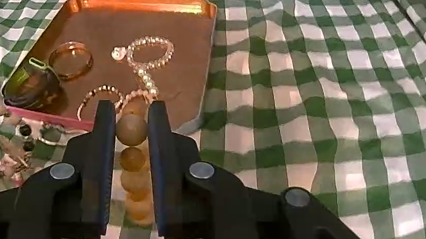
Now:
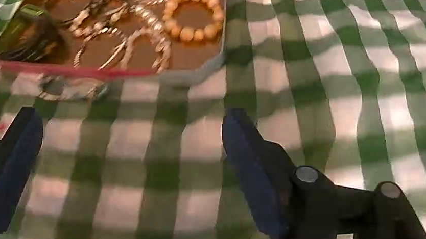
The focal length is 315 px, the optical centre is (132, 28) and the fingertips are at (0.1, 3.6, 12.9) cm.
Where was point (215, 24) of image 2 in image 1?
[196, 90]
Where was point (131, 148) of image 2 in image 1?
[116, 191]
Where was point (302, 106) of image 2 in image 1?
[262, 168]
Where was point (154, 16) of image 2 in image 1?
[151, 80]
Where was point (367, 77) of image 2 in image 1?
[326, 145]
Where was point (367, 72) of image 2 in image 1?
[326, 140]
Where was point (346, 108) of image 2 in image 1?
[302, 172]
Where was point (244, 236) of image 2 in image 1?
out of view
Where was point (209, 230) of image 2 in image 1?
out of view
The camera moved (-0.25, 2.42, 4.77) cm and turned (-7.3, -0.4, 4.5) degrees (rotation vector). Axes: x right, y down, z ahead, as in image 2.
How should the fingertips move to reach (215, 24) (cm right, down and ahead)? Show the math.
In image 1: (196, 90)
Lens distortion: too large to triangulate
Depth ≈ 29.5 cm
Right of the camera ≈ 8.0 cm
Down from the camera ≈ -0.4 cm
From the fingertips = (right, down, depth) - fingertips = (8.0, -0.4, 29.5) - (0.1, 3.6, 12.9) = (7.9, -4.0, 16.6) cm
If I closed now, would that point be between the fingertips? no
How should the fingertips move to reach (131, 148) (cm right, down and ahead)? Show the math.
In image 1: (116, 191)
Lens distortion: too large to triangulate
Depth ≈ 23.3 cm
Right of the camera ≈ 0.0 cm
Down from the camera ≈ 9.3 cm
From the fingertips = (right, down, depth) - fingertips = (0.0, 9.3, 23.3) - (0.1, 3.6, 12.9) = (-0.1, 5.7, 10.4) cm
If I closed now, would that point be between the fingertips? no
